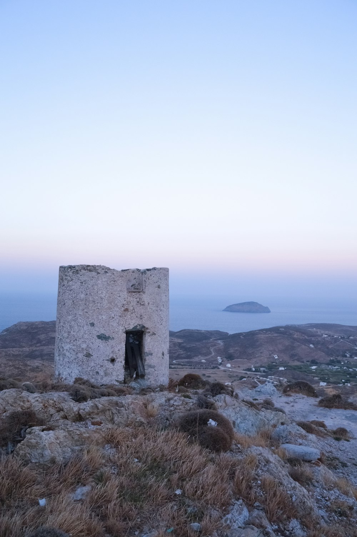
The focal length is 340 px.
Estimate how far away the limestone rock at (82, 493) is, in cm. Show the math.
Edges: (87, 485), (74, 501)
True span: about 27.2 cm
Span in pixels = sqrt((87 - 74)^2 + (501 - 485)^2) = 21 px
Depth = focal length * true span / span in pixels = 340 * 27.2 / 21 = 440.4 cm
